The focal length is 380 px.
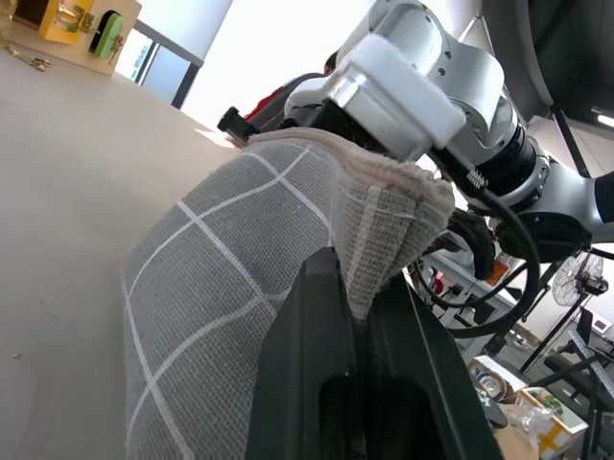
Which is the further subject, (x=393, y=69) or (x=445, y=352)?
(x=393, y=69)

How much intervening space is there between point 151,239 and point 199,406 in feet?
0.264

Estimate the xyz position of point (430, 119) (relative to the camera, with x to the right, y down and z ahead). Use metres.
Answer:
(0.038, -0.035, 0.115)

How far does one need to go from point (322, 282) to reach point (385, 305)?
12 mm

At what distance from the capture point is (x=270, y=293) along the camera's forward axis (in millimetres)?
106

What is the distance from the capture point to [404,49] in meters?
0.184

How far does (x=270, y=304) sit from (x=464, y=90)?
0.569 ft

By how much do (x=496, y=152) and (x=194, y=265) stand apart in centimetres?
21.9

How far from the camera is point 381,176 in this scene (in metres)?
0.065

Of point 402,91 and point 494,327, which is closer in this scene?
point 402,91

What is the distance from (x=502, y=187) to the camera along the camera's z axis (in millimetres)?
277

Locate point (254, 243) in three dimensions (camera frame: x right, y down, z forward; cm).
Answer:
(-1.6, 0.3, 11.9)

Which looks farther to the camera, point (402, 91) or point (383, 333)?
point (402, 91)

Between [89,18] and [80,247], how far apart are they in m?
0.524

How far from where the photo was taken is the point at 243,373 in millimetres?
88

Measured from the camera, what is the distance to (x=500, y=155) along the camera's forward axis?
0.842 feet

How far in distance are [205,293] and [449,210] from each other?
0.241ft

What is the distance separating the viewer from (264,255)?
0.380 ft

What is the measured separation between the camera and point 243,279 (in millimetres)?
110

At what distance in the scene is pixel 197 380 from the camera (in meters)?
0.093

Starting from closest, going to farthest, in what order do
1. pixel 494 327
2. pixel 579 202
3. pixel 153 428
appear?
pixel 153 428, pixel 494 327, pixel 579 202

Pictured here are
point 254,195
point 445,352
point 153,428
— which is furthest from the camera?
point 254,195

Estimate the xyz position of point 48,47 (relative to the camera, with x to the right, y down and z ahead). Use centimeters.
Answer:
(-34.6, -25.0, 50.0)
